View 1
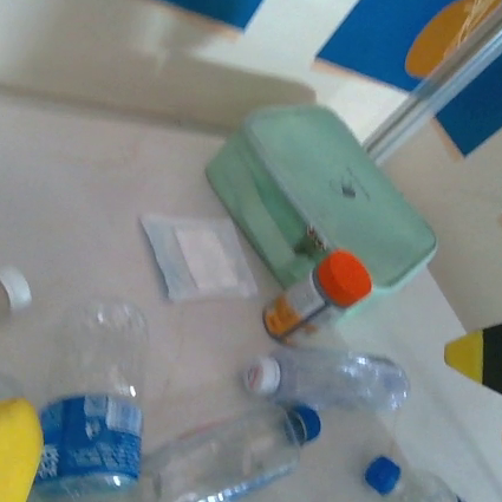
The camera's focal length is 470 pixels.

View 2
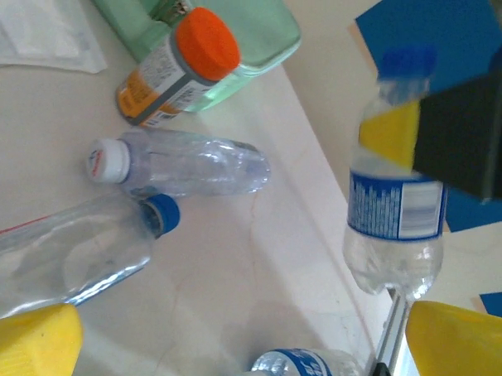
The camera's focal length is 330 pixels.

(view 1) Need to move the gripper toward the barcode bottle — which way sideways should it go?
left
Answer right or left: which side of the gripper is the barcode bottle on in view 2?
right
